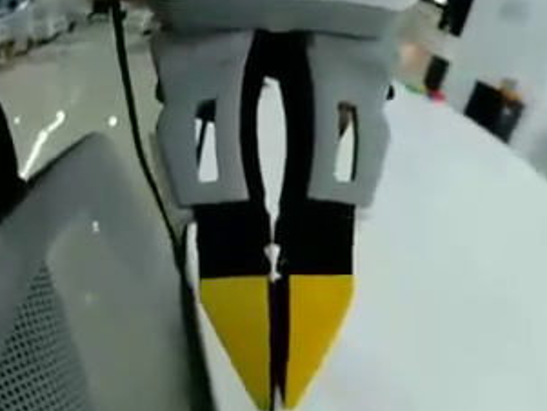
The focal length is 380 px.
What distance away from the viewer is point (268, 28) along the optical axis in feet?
0.372

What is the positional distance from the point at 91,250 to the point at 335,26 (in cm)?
19.9

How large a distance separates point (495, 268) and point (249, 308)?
0.499m

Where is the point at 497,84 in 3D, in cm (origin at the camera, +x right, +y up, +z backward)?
(130.0, 80.3, -195.9)

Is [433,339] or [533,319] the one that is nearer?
[433,339]

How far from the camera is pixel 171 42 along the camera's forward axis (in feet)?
0.376

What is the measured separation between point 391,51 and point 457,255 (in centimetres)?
43.6

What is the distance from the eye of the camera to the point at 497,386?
11.89 inches

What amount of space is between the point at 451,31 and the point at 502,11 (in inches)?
16.72

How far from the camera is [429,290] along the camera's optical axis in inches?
15.92

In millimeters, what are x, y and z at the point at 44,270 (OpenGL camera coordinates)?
(-122, -28, -178)

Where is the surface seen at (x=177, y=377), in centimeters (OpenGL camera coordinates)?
(-7.0, -12.0, -24.9)

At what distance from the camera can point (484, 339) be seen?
0.357 m

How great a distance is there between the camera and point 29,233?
170 millimetres

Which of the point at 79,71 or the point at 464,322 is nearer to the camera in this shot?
the point at 464,322

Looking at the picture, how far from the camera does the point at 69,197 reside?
0.702ft

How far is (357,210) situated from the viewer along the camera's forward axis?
120 millimetres

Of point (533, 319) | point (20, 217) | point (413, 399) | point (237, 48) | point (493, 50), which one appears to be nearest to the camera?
point (237, 48)

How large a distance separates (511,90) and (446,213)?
1.846 m

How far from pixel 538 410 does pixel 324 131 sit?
1.236 feet

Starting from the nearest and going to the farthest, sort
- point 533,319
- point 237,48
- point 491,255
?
point 237,48
point 533,319
point 491,255

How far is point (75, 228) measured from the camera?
216 millimetres

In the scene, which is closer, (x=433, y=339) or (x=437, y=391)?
(x=437, y=391)
